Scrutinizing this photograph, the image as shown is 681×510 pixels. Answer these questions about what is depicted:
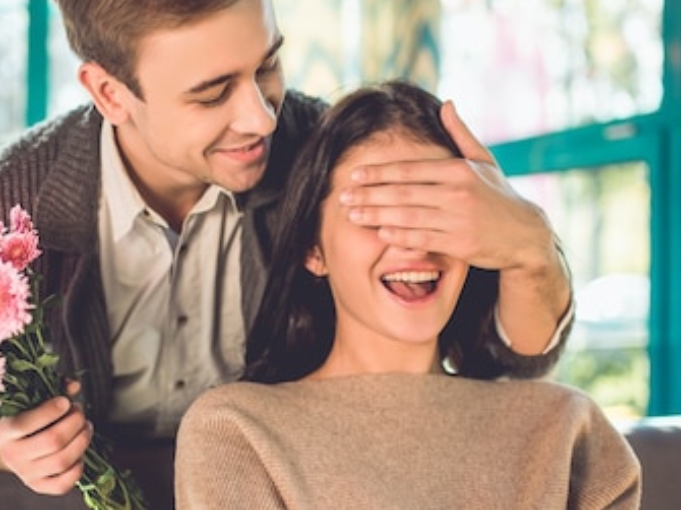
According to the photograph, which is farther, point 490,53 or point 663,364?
point 490,53

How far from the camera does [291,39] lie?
386 cm

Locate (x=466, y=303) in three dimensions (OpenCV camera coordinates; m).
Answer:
(0.19, 0.07, 1.61)

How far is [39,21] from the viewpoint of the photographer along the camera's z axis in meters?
3.54

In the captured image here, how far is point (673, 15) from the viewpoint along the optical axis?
280 centimetres

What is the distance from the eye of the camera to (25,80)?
3569mm

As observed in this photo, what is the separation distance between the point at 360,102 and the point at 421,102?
0.28 feet

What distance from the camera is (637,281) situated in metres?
3.02

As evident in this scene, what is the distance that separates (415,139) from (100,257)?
576 millimetres

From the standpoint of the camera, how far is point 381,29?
400cm

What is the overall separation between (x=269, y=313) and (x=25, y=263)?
1.45ft

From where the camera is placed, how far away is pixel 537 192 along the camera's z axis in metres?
3.38

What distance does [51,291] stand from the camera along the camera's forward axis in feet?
5.17

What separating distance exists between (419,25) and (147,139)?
8.10 feet

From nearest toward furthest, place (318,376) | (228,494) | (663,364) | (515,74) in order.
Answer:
(228,494) < (318,376) < (663,364) < (515,74)

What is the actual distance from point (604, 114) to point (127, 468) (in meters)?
2.01

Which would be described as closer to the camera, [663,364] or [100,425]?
[100,425]

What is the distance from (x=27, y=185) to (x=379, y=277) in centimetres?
60

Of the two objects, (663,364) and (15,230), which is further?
(663,364)

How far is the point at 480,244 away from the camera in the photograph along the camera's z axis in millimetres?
1349

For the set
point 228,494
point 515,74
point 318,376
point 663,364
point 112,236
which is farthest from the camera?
point 515,74

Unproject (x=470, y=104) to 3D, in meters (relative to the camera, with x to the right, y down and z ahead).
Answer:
(0.46, -0.54, 3.79)

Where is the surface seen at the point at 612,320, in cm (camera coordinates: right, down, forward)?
(80, 19, 312)
